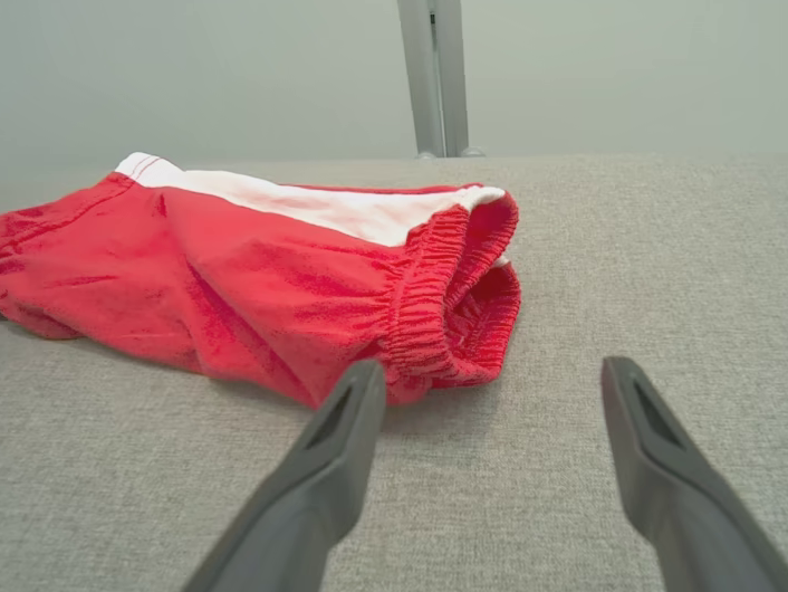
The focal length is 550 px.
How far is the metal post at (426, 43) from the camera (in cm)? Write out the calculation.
Physical size ≈ 6.1 cm
Edges: (403, 46), (462, 40)
Apparent size = sqrt((462 - 403)^2 + (46 - 40)^2) = 59 px
Depth = focal length * physical size / apparent size = 550 * 6.1 / 59 = 56.9 cm
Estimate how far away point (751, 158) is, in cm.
39.4
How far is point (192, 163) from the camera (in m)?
0.662
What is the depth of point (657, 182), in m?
0.362
